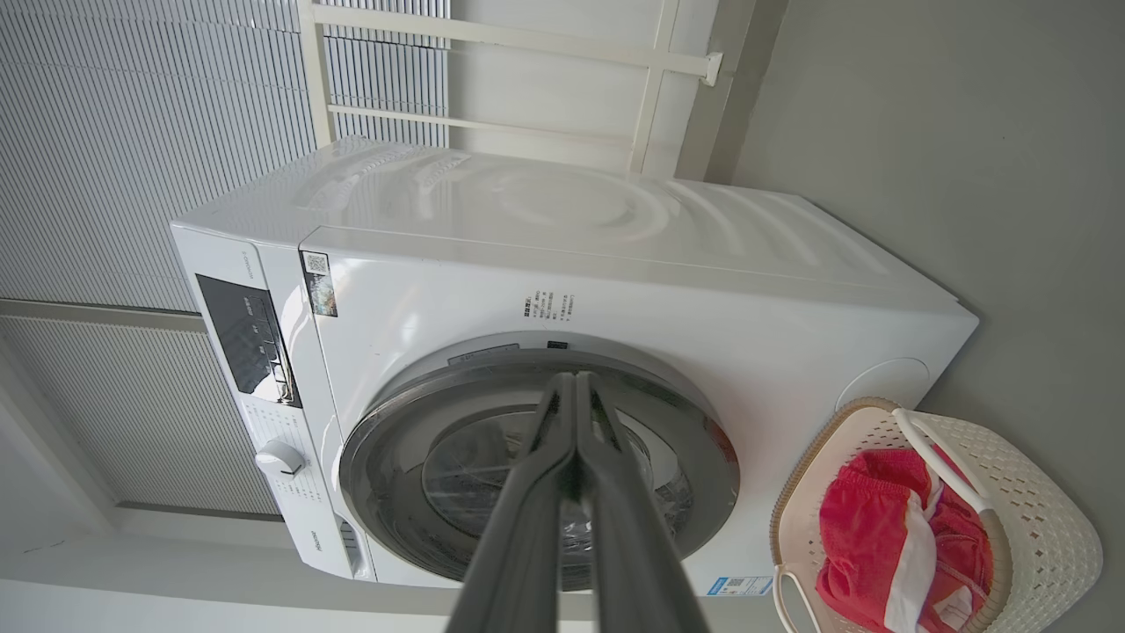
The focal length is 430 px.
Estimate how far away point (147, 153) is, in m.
1.275
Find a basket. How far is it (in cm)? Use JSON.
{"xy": [1033, 570], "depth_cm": 29.7}
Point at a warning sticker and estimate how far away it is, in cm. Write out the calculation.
Position in the image: (548, 306)
Opposite edges: (524, 303), (573, 307)
Size in the image = sqrt((573 - 524)^2 + (307 - 303)^2) = 49 px
True size: about 4.8 cm
Distance from the camera = focal length * true size / size in the image = 430 * 4.8 / 49 = 42.1 cm
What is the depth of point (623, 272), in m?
0.432
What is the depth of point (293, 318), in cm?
45.7
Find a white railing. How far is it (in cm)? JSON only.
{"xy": [654, 58], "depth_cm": 106.9}
